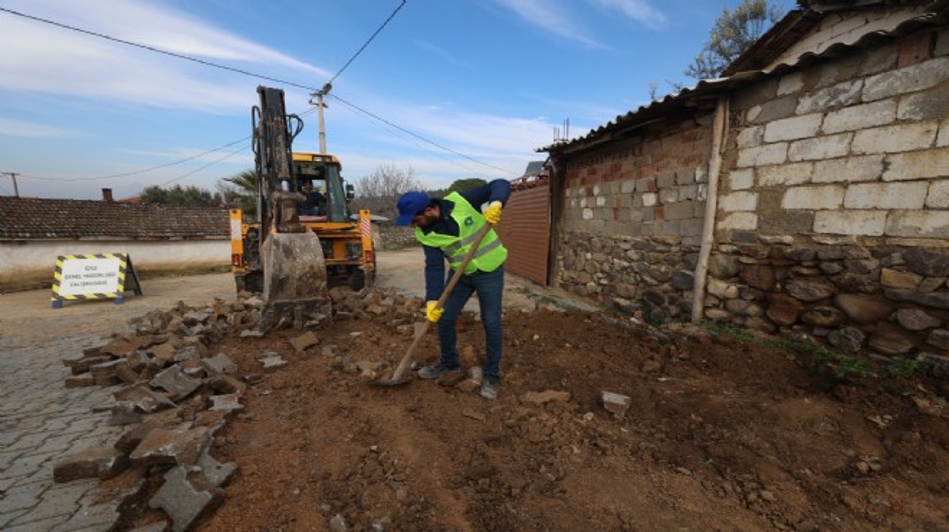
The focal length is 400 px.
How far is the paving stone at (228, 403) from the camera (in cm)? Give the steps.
Endpoints: (208, 408), (242, 404)
Physical span ≈ 25.5 cm
Apparent span = √((242 − 208)² + (408 − 404)²) = 34 px
Depth = focal length × physical span / apparent span = 400 × 25.5 / 34 = 300.0 cm
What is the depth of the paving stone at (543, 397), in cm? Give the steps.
Endpoints: (521, 399), (570, 395)
Physical span ≈ 37.8 cm
Apparent span = √((570 − 521)² + (399 − 395)²) = 49 px
Depth = focal length × physical span / apparent span = 400 × 37.8 / 49 = 308.6 cm
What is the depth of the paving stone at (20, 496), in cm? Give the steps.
Endpoints: (0, 487), (46, 487)
Physical span ≈ 25.2 cm
Apparent span = 46 − 0 = 46 px
Depth = focal length × physical span / apparent span = 400 × 25.2 / 46 = 219.1 cm
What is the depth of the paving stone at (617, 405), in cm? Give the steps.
Endpoints: (600, 398), (630, 405)
Physical span ≈ 22.5 cm
Apparent span = √((630 − 600)² + (405 − 398)²) = 31 px
Depth = focal length × physical span / apparent span = 400 × 22.5 / 31 = 290.3 cm
